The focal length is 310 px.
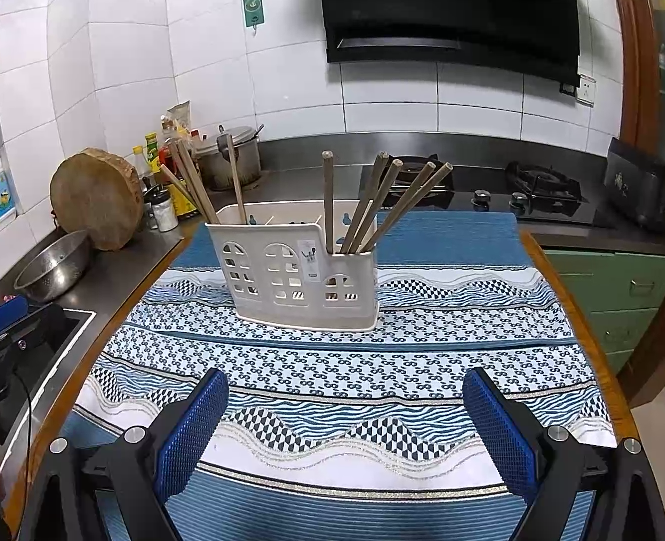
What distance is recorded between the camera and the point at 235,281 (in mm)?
373

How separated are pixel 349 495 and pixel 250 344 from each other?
0.724 feet

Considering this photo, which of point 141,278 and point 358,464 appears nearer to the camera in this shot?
point 358,464

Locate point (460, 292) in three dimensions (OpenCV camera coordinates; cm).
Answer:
(18.0, 3.0, 40.5)

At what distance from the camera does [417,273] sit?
1.486ft

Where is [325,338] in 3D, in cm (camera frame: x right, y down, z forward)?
(-0.9, 8.1, 36.4)

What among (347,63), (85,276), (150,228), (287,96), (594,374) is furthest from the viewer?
(287,96)

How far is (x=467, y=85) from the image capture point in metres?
0.852

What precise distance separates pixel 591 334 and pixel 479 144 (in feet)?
2.815

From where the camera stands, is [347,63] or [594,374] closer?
[594,374]

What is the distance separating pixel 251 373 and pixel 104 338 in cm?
31.3

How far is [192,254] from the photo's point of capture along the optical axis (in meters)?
0.584

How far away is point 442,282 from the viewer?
0.428m

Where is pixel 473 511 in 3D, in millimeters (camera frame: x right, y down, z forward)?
(117, 200, 177)

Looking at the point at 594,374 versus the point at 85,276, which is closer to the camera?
the point at 594,374

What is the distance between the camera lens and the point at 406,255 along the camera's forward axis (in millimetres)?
500

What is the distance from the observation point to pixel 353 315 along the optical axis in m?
0.358

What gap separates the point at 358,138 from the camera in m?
1.013

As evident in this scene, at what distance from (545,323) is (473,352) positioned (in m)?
0.120

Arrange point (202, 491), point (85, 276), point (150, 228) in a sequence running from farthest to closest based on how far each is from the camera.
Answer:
point (150, 228), point (85, 276), point (202, 491)

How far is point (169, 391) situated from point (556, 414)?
44.1 cm

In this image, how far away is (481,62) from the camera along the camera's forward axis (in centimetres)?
75.0

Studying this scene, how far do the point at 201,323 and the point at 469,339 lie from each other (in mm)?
355
